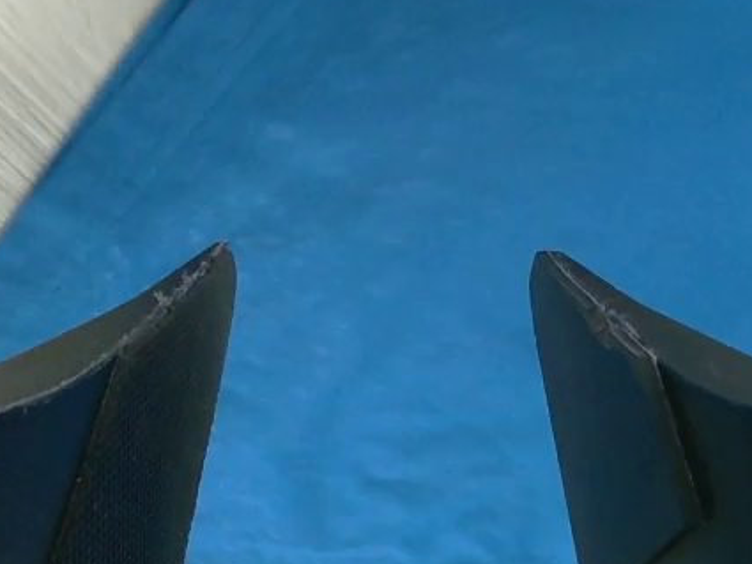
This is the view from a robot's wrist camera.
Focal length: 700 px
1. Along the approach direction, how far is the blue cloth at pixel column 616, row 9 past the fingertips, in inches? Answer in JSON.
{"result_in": 3.8}
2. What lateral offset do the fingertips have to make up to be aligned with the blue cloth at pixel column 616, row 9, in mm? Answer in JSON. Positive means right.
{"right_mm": 70}
